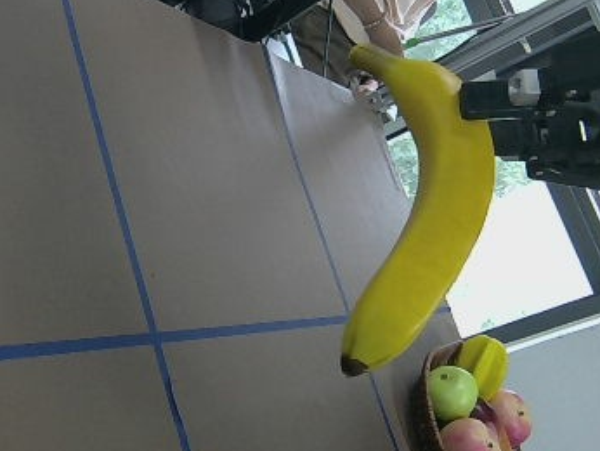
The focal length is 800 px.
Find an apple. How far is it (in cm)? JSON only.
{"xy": [451, 385], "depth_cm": 104.8}
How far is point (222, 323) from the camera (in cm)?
78.3
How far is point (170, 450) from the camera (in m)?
0.650
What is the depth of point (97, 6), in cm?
82.7
